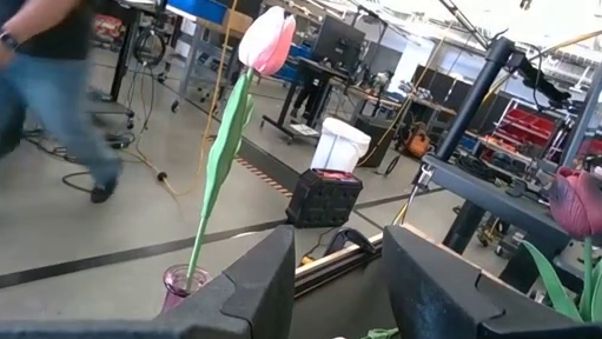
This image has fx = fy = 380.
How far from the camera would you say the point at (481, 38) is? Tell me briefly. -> Estimated at 5.13 m.
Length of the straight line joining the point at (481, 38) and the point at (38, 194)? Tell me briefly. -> About 5.30 m, straight-line.
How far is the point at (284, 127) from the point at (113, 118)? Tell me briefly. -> 1.99 m
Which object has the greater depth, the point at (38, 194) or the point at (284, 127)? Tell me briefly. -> That would be the point at (284, 127).
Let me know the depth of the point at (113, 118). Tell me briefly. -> 3.25 m from the camera.
